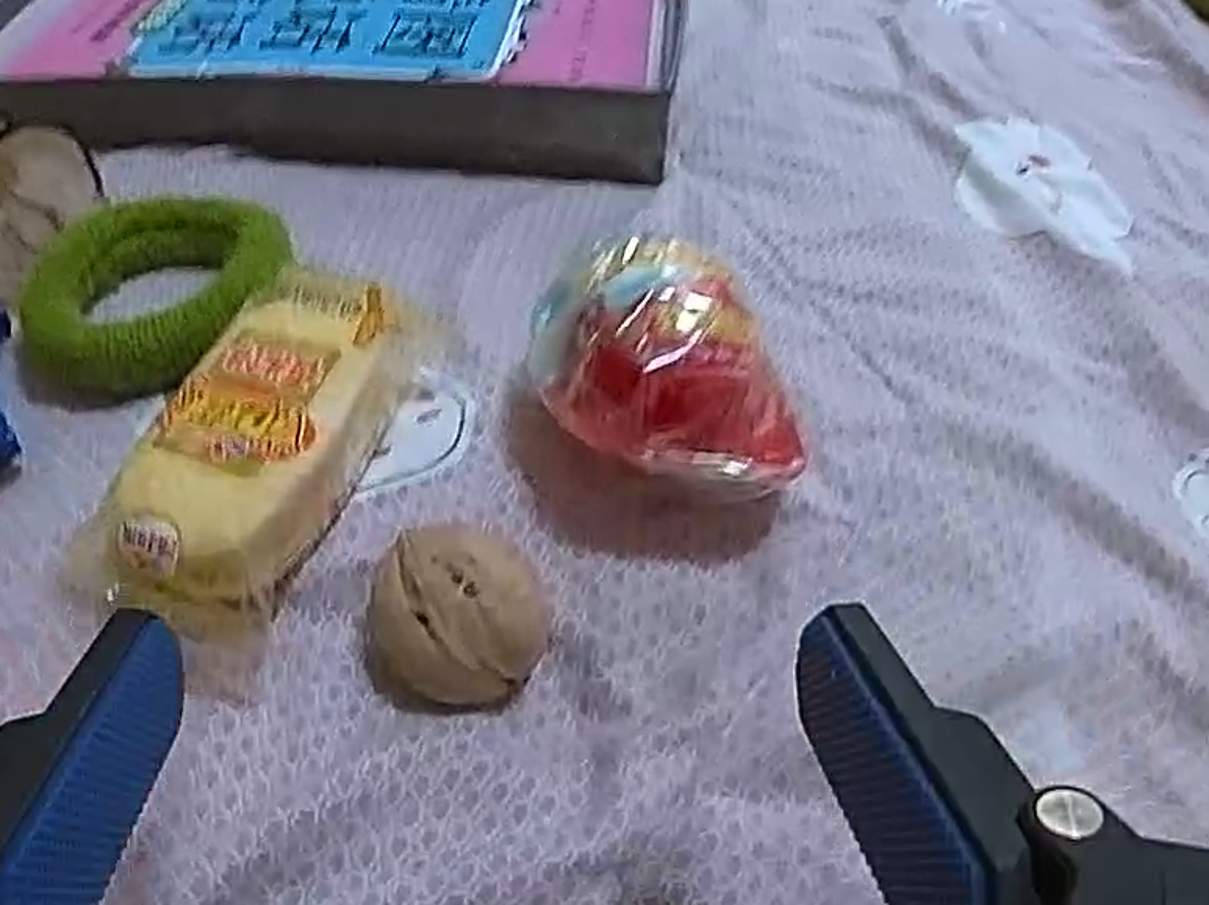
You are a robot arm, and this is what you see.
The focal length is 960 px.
Before I do anything, I need to know how wide the walnut at [455, 618] is. I need it in mm.
Answer:
34mm
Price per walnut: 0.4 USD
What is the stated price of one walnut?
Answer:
The stated price of one walnut is 0.4 USD.
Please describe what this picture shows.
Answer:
The picture shows a gripper with two blue-padded jaws over a pale patterned fabric, on which lie a walnut, a yellow wrapped item, a red item in clear wrapping, a green fuzzy ring and a pink and blue book or box.
What's the range from the camera to the walnut at [455, 618] (mm)?
Answer:
166mm
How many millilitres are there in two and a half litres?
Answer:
There are 2,500 millilitres in two and a half litres.
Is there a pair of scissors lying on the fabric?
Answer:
No, there are no scissors visible on the fabric.
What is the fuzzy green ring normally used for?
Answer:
It appears to be a hair tie, which is normally used for holding hair in place.
